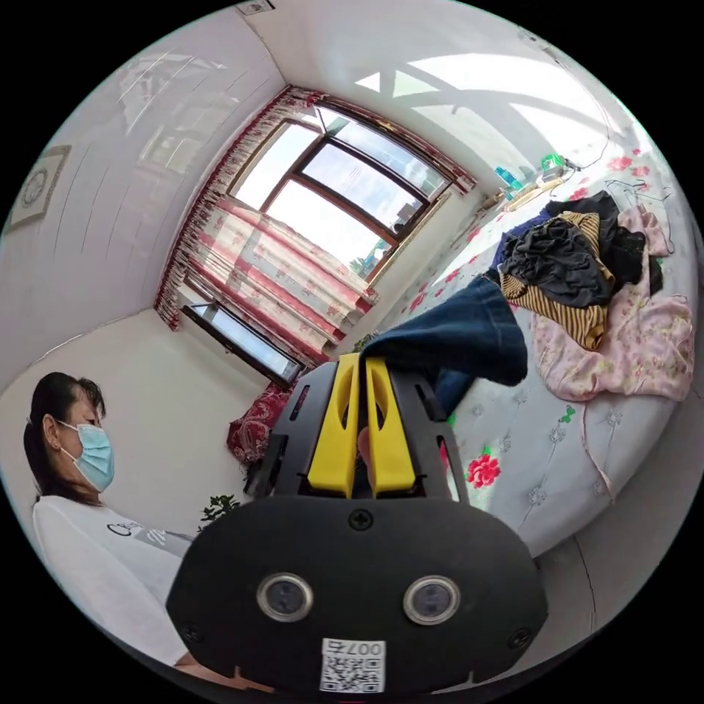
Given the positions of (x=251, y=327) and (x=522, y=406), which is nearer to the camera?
(x=522, y=406)

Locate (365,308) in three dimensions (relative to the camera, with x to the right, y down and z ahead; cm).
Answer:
(13.7, -44.4, 206.3)

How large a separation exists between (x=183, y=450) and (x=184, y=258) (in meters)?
2.09

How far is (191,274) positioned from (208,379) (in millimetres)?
1332

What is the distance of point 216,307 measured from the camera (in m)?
2.35

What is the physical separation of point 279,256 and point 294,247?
190 millimetres

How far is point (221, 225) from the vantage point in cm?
180.1

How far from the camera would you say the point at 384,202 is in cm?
197.0

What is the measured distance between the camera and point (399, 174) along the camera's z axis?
1773 millimetres

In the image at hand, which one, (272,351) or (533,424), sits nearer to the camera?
(533,424)

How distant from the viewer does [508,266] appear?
0.63 m

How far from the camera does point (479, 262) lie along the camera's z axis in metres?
1.05

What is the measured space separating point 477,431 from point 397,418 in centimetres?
50.7

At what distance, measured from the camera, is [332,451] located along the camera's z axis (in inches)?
2.65

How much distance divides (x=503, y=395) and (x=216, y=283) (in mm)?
2690

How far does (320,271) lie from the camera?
1.99 meters

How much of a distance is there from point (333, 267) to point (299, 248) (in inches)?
16.12

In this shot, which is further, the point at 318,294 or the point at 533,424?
the point at 318,294

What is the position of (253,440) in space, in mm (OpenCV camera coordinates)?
(-824, 732, 1517)

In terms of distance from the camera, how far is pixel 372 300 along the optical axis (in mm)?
1989

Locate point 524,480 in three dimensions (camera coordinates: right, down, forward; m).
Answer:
(0.325, 0.238, 0.260)
